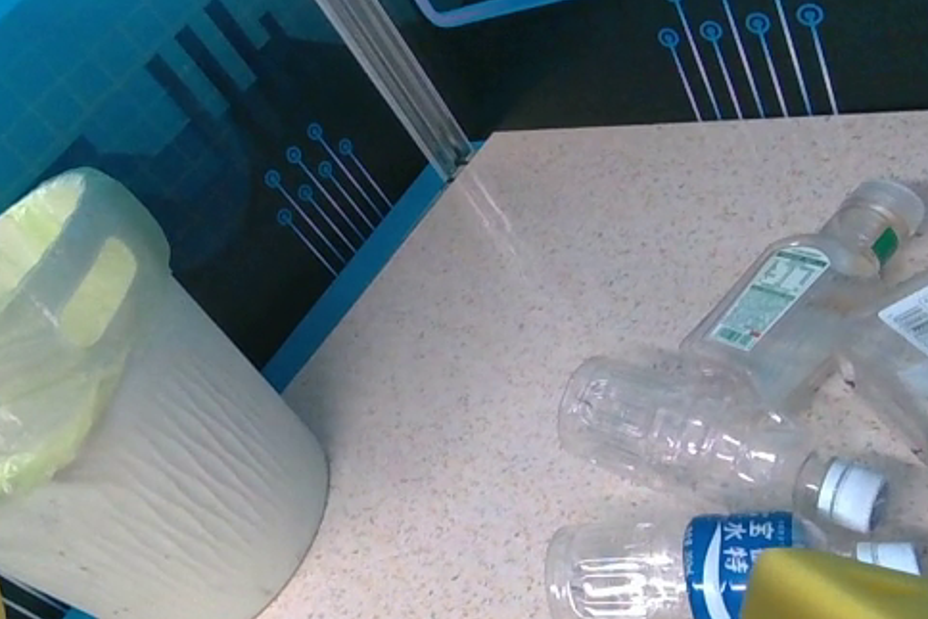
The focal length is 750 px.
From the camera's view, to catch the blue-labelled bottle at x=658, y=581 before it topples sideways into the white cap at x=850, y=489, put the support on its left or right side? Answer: right
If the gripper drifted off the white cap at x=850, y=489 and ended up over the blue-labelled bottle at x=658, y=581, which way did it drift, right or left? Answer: left
